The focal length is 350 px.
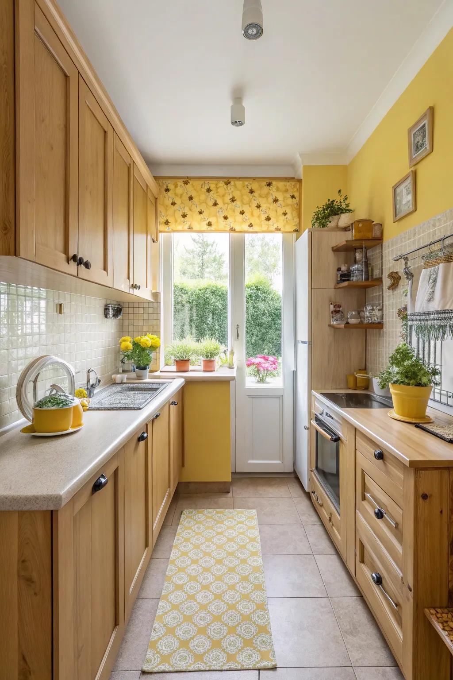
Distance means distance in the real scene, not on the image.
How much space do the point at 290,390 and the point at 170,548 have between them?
1664 mm

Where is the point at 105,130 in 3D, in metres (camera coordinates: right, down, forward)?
(-0.61, -1.05, 1.77)

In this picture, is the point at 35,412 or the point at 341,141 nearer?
the point at 35,412

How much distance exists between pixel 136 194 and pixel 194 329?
4.27 ft

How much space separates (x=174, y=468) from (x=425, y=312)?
198 cm

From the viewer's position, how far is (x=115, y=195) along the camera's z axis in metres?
1.96

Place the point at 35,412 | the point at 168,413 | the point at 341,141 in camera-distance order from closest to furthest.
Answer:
the point at 35,412 → the point at 168,413 → the point at 341,141

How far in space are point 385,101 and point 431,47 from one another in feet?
1.63

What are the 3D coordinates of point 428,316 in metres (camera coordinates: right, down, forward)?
(0.96, -0.11, 1.67)

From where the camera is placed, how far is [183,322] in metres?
3.33

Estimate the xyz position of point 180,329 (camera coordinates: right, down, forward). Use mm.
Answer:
(-439, -99, 3338)

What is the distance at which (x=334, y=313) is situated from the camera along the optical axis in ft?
8.82

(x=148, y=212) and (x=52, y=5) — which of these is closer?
(x=52, y=5)

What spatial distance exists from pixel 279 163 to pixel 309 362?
1.85 m

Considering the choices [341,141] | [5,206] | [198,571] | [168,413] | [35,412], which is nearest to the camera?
[5,206]

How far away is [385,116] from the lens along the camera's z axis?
2.33 m

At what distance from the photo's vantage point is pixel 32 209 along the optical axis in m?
1.09

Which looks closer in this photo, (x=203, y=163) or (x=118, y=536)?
(x=118, y=536)

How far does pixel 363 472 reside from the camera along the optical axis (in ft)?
5.50

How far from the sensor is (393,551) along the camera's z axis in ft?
4.47

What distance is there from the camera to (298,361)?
10.0 feet

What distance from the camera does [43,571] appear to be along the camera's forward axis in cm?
87

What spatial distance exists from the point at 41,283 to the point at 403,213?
2.04m
